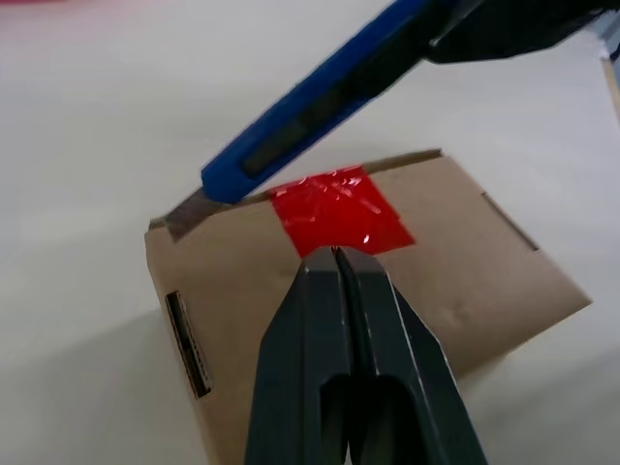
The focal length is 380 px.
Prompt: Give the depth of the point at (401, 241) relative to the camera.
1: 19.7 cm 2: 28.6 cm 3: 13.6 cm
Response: 3

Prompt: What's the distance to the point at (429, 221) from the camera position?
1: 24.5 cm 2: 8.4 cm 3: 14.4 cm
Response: 3

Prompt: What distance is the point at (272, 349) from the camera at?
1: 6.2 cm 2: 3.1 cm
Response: 1

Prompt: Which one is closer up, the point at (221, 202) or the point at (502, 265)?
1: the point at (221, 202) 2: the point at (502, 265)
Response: 1

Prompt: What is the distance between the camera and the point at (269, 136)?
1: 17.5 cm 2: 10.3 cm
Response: 2

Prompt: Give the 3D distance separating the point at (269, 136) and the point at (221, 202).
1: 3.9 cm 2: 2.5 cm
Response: 2

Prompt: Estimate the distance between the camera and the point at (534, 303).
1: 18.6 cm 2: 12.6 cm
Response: 2

